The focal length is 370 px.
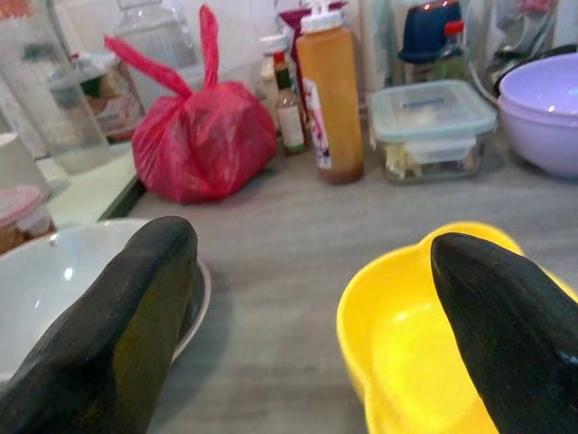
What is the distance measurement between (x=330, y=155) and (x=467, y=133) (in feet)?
0.444

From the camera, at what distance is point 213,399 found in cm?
21.8

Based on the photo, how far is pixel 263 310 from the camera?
0.886ft

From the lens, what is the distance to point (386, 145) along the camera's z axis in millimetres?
371

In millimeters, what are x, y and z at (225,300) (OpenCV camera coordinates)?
(-54, 67, 286)

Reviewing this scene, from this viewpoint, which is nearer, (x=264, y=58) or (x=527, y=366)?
(x=527, y=366)

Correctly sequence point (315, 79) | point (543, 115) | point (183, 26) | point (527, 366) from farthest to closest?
point (183, 26) > point (315, 79) > point (543, 115) > point (527, 366)

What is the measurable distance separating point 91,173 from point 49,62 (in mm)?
154

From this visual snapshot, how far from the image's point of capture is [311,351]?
0.763 feet

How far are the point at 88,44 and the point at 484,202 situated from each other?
2.149ft

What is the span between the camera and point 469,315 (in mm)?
81

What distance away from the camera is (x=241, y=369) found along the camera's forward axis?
232 mm

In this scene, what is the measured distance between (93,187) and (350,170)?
348 mm

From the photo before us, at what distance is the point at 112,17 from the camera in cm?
61.1

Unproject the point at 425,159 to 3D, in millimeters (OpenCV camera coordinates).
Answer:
(127, -53, 354)

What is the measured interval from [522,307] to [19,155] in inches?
20.96

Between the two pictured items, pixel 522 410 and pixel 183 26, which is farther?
pixel 183 26

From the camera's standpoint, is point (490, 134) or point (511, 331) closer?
point (511, 331)

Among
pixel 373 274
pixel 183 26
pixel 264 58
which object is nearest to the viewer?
pixel 373 274

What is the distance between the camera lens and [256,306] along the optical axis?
0.275 metres

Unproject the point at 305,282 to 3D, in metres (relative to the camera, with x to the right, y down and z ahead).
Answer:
(0.009, 0.053, 0.287)

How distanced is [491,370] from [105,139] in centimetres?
60.9

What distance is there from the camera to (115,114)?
0.612 meters
